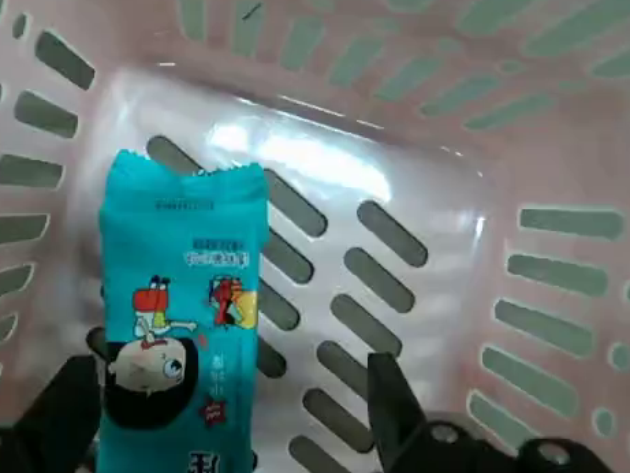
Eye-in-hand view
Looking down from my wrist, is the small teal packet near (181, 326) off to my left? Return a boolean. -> True
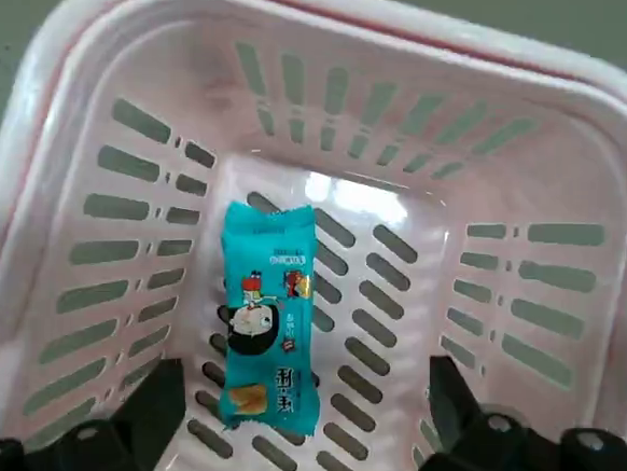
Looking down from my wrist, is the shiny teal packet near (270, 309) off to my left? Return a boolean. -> True
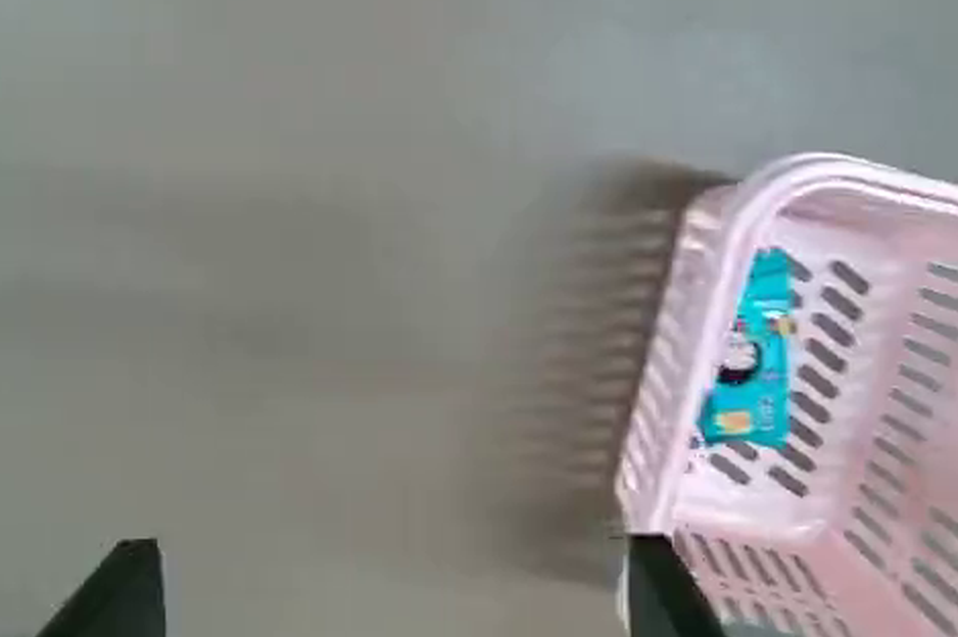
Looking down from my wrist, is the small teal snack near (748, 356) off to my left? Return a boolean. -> False
